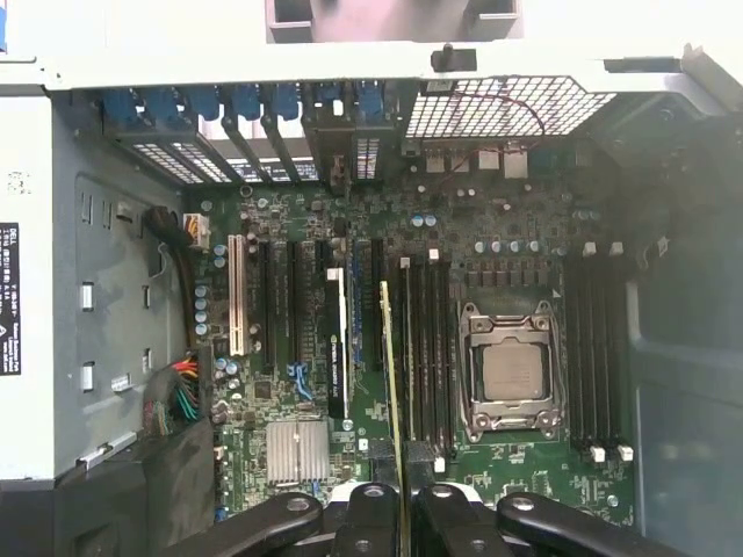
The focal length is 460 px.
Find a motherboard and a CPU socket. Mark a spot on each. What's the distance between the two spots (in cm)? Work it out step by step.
Motherboard: pixel (473, 250), depth ≈ 34.5 cm
CPU socket: pixel (512, 382), depth ≈ 33.5 cm
Offset across the image ≈ 10.1 cm
Depth offset = 34.5 - 33.5 = 1.0 cm
Total distance = √(offset across the image² + depth offset²) = √(10.1² + 1.0²) = 10.1 cm
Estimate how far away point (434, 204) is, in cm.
34.5
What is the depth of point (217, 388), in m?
0.336
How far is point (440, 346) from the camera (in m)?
0.340
